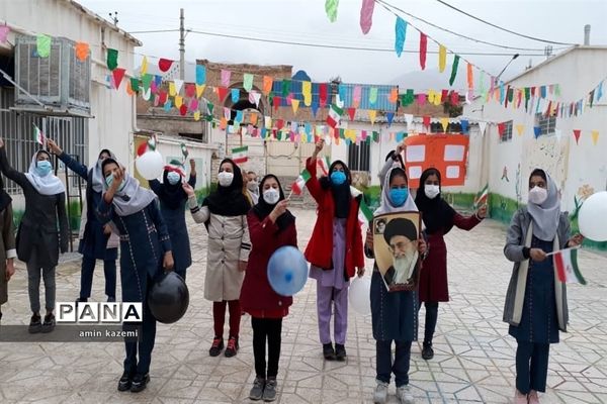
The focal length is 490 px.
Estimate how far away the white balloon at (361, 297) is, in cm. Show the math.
Opposite edges: (364, 275), (364, 315)
True size ≈ 33.2 cm
Apparent size = 315 − 275 = 40 px
Distance from the camera = focal length × true size / apparent size = 490 × 33.2 / 40 = 406.7 cm
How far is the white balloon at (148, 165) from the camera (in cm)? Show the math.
Opposite edges: (149, 150), (149, 180)
True size ≈ 25.6 cm
Apparent size = 180 − 150 = 30 px
Distance from the camera = focal length × true size / apparent size = 490 × 25.6 / 30 = 418.1 cm
